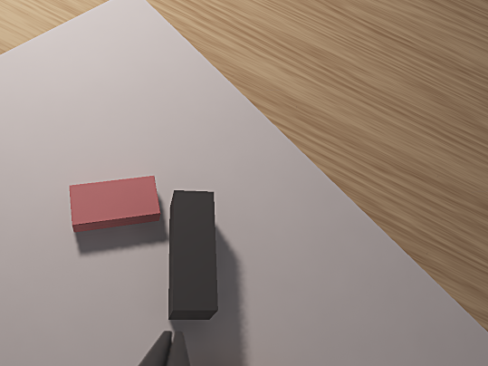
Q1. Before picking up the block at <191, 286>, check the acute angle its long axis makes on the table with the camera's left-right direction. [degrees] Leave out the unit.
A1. 87

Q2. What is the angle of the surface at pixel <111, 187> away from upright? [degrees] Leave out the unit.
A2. 90

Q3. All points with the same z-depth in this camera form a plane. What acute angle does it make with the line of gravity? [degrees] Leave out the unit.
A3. 62

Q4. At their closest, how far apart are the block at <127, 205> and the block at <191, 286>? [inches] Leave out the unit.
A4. 0.3

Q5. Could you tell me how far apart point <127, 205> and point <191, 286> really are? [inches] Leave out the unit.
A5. 3.5

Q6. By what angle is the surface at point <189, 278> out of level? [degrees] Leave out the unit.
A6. 0

